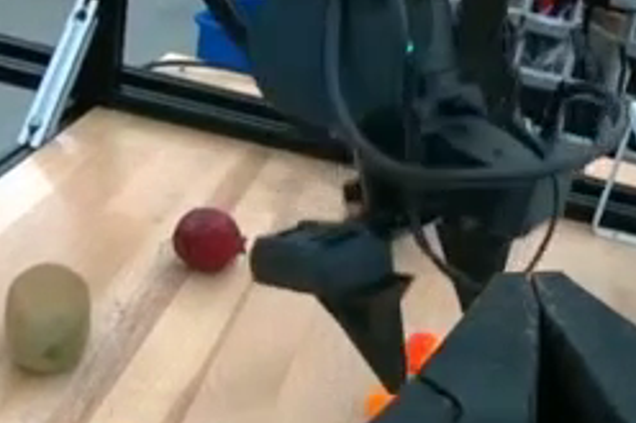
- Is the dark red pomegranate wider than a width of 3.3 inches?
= no
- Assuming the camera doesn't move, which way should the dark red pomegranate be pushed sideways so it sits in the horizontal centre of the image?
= right
